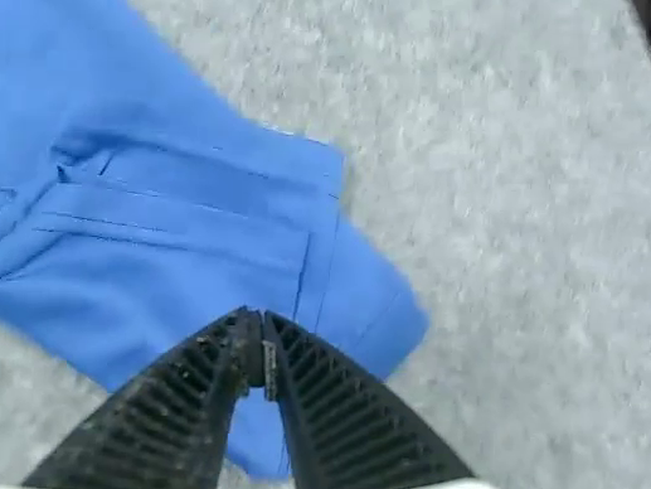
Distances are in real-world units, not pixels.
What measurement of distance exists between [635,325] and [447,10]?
0.610 ft

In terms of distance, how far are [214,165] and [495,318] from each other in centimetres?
15.1

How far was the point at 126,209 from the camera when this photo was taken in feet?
0.724

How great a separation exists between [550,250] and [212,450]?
0.232 metres

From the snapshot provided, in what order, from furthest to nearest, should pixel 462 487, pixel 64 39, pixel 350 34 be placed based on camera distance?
pixel 350 34 > pixel 64 39 > pixel 462 487

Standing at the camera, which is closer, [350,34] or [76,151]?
[76,151]

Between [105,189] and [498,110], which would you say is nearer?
[105,189]

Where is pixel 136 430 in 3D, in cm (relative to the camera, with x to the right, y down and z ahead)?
(-3.0, 3.0, 9.1)

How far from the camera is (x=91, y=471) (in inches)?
3.22

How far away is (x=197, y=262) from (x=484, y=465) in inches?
6.64

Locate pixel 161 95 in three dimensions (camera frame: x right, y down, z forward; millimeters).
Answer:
(-64, -59, 223)

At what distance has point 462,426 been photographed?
0.898 ft

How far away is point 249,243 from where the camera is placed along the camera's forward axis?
23.6 cm

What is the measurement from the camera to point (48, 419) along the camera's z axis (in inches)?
8.47

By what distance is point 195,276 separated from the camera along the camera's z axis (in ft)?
0.753

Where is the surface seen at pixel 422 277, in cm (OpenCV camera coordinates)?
(4.4, 1.5, 26.4)

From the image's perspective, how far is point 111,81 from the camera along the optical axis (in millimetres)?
217

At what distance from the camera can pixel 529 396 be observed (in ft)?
0.938

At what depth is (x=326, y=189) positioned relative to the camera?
0.245m

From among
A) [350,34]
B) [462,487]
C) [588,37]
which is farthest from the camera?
[588,37]

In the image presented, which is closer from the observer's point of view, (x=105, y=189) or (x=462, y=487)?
(x=462, y=487)

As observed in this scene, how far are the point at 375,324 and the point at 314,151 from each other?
8.0 cm

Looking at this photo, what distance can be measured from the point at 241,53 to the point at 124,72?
47 millimetres
